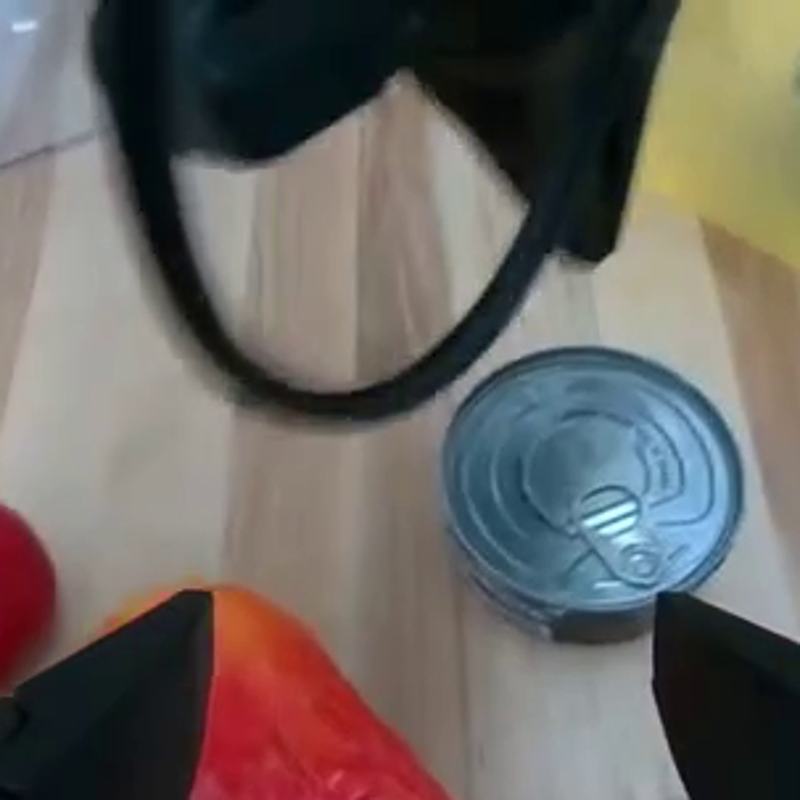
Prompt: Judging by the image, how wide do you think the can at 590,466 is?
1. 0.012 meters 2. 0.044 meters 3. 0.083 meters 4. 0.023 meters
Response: 3. 0.083 meters

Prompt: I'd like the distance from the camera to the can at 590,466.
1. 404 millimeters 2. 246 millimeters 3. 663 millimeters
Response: 2. 246 millimeters

